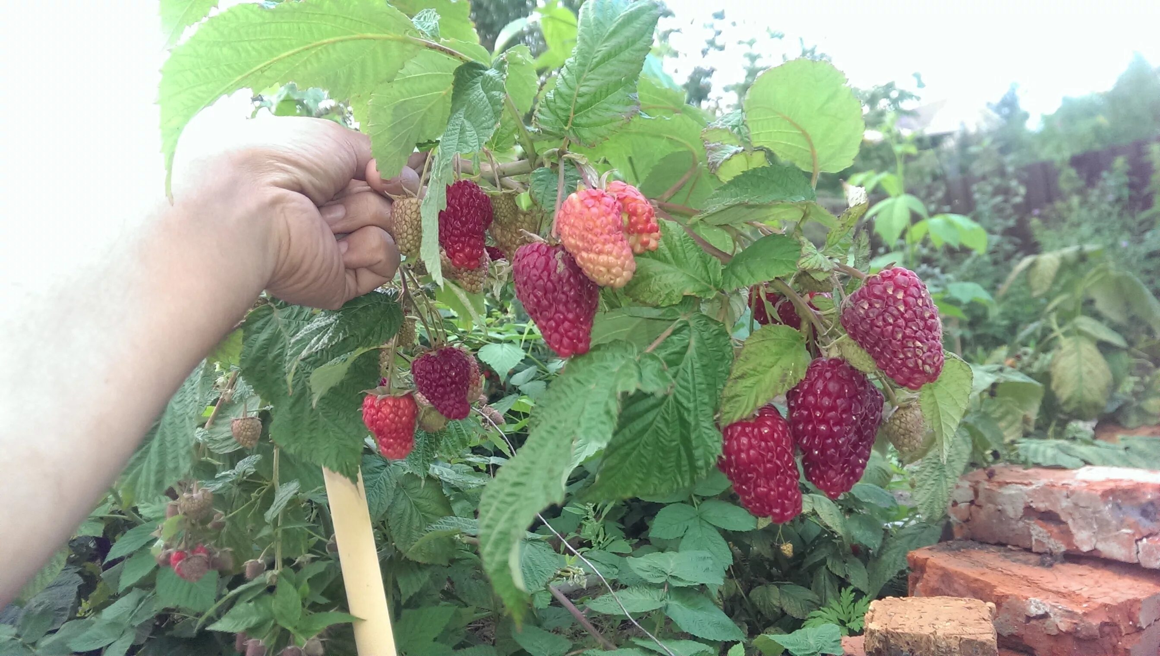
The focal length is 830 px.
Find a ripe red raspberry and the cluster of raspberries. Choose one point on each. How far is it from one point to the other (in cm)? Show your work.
Ripe red raspberry: at (834, 423), depth ≈ 24.0 cm
Cluster of raspberries: at (836, 397), depth ≈ 23.7 cm
Difference in the image plane ≈ 0.8 cm
Depth difference = 24.0 - 23.7 = 0.3 cm
Distance = √(difference in the image plane² + depth difference²) = √(0.8² + 0.3²) = 0.9 cm
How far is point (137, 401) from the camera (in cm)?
29.0
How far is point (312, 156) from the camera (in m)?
0.312
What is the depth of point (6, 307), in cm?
27.5
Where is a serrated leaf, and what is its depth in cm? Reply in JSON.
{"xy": [551, 458], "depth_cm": 19.6}
